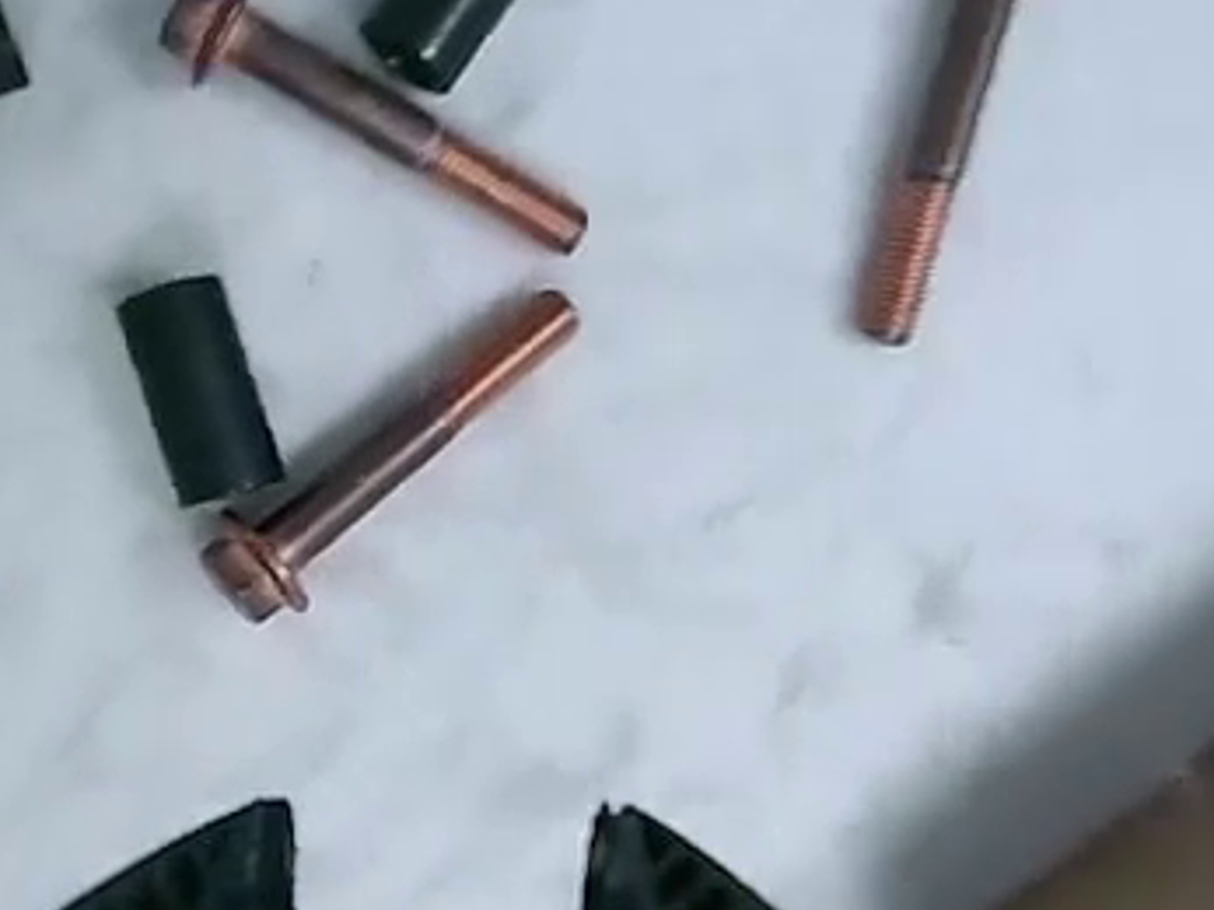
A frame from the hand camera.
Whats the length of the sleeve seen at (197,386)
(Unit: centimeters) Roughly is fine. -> Approximately 3 centimeters
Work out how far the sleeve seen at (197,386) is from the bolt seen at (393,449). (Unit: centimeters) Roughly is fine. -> Approximately 3 centimeters
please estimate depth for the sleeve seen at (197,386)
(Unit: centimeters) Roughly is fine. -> Approximately 24 centimeters
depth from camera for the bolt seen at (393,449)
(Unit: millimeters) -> Approximately 248 millimeters
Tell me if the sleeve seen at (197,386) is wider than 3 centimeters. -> No
